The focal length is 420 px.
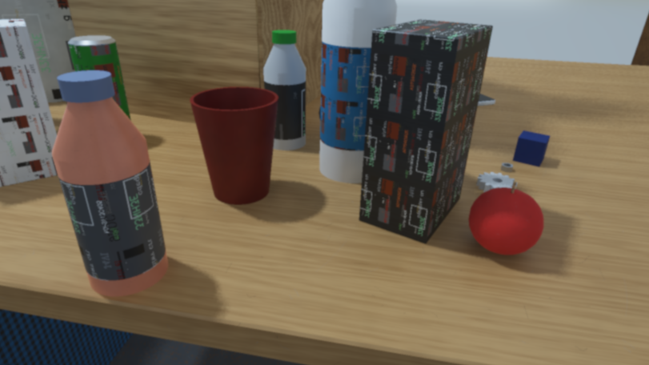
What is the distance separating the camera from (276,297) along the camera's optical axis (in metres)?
0.312

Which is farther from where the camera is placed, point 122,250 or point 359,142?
point 359,142

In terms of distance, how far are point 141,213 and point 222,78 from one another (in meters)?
0.346

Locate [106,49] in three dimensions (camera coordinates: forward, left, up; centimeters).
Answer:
(51.3, 26.7, 16.4)

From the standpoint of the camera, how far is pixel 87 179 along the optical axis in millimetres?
265

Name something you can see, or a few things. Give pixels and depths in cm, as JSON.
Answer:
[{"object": "box", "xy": [420, 122], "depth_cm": 33.4}, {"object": "bottle", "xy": [288, 89], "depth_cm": 52.2}, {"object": "cube", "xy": [530, 148], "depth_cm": 52.7}]

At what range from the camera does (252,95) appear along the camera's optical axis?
0.444 metres

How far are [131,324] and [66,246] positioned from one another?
10.7 centimetres

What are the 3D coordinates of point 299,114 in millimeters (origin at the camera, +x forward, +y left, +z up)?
(545, 32, 89)

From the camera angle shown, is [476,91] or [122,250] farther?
[476,91]

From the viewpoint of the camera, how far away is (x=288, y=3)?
1.989ft

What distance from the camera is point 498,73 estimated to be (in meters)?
1.016

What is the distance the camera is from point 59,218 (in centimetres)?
40.0

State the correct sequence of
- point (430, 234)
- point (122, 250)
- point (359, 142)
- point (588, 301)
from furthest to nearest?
1. point (359, 142)
2. point (430, 234)
3. point (588, 301)
4. point (122, 250)

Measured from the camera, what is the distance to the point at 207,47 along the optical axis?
0.581m

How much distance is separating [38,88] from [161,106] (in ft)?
0.730

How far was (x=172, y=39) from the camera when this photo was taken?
595 mm

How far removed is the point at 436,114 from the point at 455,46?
0.052 metres
